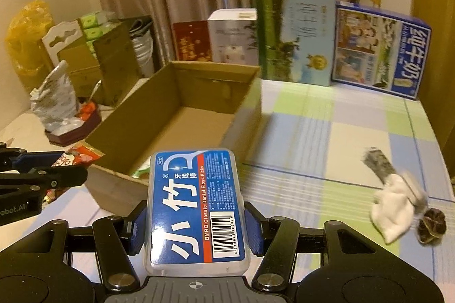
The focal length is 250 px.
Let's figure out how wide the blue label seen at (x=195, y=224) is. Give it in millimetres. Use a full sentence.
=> Width-wise, the blue label seen at (x=195, y=224) comes in at 42mm.
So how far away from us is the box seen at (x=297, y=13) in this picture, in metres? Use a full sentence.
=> The box seen at (x=297, y=13) is at a depth of 0.524m.
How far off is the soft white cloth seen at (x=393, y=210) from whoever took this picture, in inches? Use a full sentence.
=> Along the camera's viewing axis, the soft white cloth seen at (x=393, y=210) is 11.5in out.
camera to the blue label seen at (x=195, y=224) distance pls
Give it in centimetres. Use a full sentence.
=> Looking through the camera, the blue label seen at (x=195, y=224) is about 11.4cm away.
